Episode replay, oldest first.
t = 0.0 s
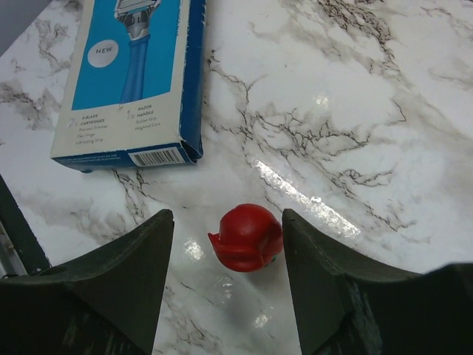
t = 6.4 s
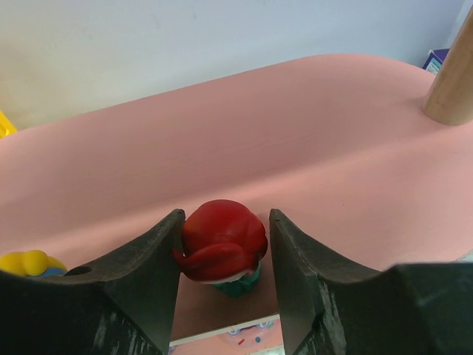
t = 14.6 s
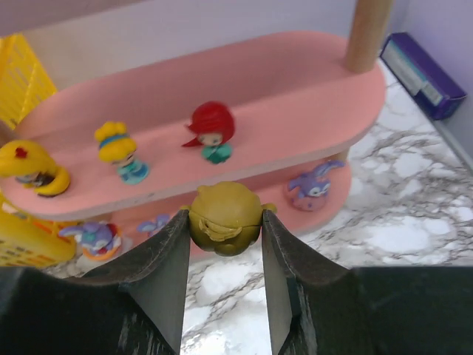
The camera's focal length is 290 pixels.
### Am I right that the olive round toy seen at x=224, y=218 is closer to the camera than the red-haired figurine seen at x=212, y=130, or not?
yes

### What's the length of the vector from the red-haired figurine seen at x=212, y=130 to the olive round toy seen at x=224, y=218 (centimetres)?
approx. 10.0 centimetres

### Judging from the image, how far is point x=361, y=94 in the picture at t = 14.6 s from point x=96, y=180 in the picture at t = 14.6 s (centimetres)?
approx. 25.7 centimetres

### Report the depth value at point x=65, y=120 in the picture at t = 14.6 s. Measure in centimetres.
approx. 30.8 centimetres

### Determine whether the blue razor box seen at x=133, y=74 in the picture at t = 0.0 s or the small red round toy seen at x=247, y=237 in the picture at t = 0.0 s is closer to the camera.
the small red round toy

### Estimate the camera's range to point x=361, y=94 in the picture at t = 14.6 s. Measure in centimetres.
approx. 27.3 centimetres

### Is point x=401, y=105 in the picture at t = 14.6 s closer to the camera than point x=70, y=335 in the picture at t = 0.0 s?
no

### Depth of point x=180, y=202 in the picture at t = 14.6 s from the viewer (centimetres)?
approx. 42.5 centimetres

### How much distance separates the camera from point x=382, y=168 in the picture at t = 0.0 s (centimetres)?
approx. 17.7 centimetres

